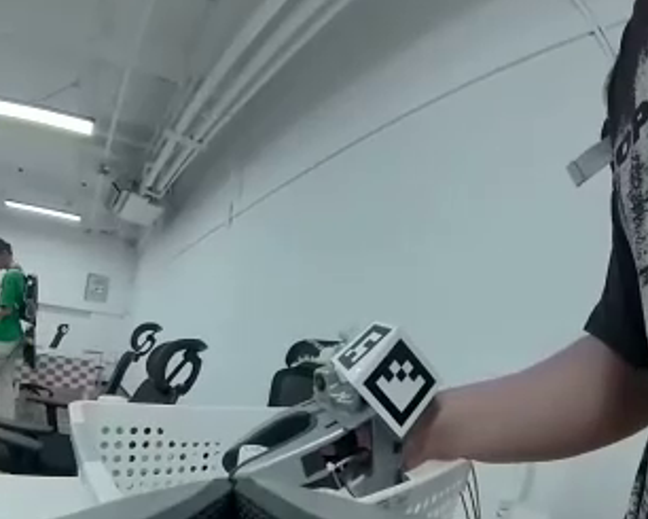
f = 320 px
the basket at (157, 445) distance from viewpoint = 285 mm
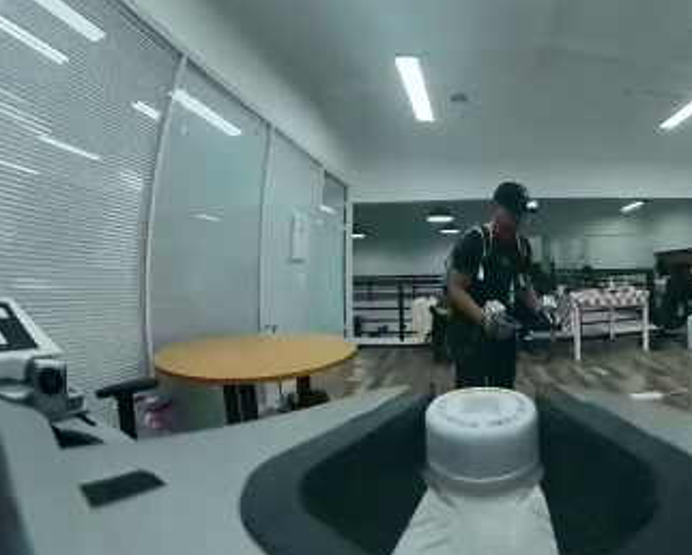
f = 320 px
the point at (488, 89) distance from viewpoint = 3622 mm
